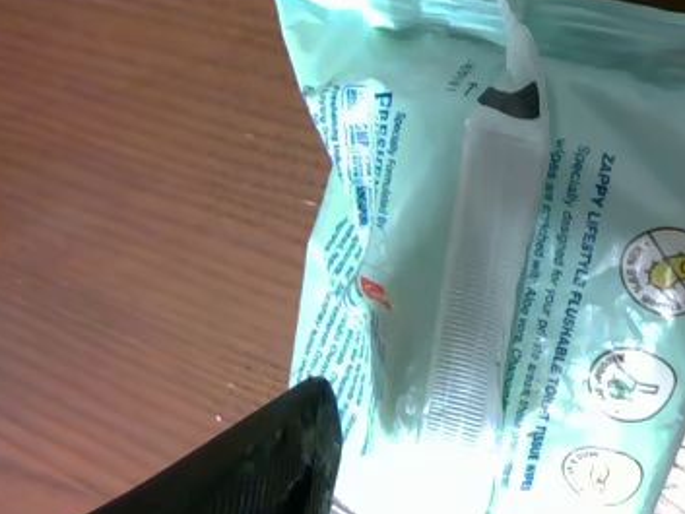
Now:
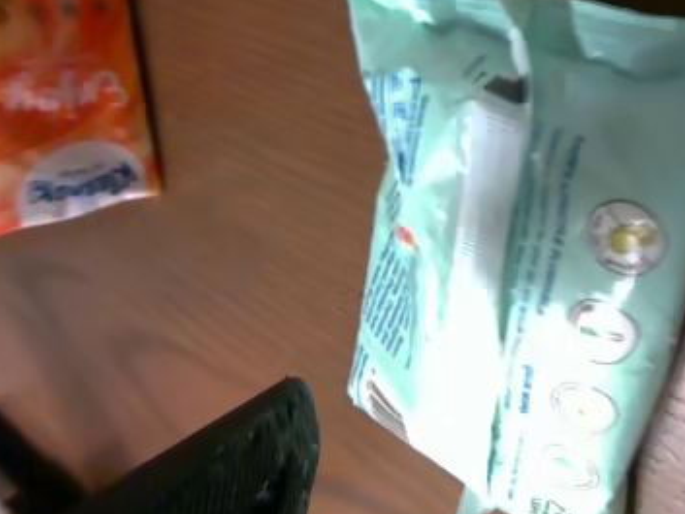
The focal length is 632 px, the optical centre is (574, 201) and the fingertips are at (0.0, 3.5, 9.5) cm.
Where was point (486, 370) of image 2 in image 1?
[483, 444]
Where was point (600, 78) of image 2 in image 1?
[623, 87]
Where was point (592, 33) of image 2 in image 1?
[610, 35]
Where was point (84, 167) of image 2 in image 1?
out of view
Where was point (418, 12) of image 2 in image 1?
[372, 14]
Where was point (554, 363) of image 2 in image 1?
[570, 427]
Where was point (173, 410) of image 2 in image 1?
out of view
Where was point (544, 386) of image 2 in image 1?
[555, 456]
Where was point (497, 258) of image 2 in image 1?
[506, 307]
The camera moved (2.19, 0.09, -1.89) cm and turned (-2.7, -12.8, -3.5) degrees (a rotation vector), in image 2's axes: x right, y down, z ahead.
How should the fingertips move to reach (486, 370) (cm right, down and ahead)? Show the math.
In image 1: (483, 444)
Lens distortion: small
With the camera's turn undone = (483, 444) rotated by (2.7, 12.8, 3.5) degrees = (612, 407)
Disparity in x = 612 - 486 = 126 px
Pixels from centre = 612 - 574 = 38 px
Depth = (focal length * move right - pixels from centre * move ahead) / disparity = (632 * 2.19 - 38 * (-1.89)) / 126 = (1384.08 - (-71.82)) / 126 = 1455.9 / 126 = 11.6 cm
Right of the camera = (x - centre x) * depth / focal length = (486 - 574) * 11.6 / 632 = -1.6 cm
Down from the camera = (y - centre y) * depth / focal length = (370 - 201) * 11.6 / 632 = 3.1 cm
From the fingertips = (right, down, depth) - fingertips = (-1.6, 3.1, 11.6) - (0.0, 3.5, 9.5) = (-1.6, -0.4, 2.1) cm
If I closed now, would that point be between the fingertips? no
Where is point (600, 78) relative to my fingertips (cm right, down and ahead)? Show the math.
In image 1: (623, 87)
Lens distortion: small
With the camera's turn undone = (623, 87) rotated by (2.7, 12.8, 3.5) degrees = (780, 58)
Disparity in x = 780 - 600 = 180 px
Pixels from centre = 780 - 574 = 206 px
Depth = (focal length * move right - pixels from centre * move ahead) / disparity = (632 * 2.19 - 206 * (-1.89)) / 180 = (1384.08 - (-389.34)) / 180 = 1773.42 / 180 = 9.9 cm
Right of the camera = (x - centre x) * depth / focal length = (600 - 574) * 9.9 / 632 = 0.4 cm
Down from the camera = (y - centre y) * depth / focal length = (78 - 201) * 9.9 / 632 = -1.9 cm
From the fingertips = (right, down, depth) - fingertips = (0.4, -1.9, 9.9) - (0.0, 3.5, 9.5) = (0.4, -5.4, 0.4) cm
If I closed now, would that point be between the fingertips? no
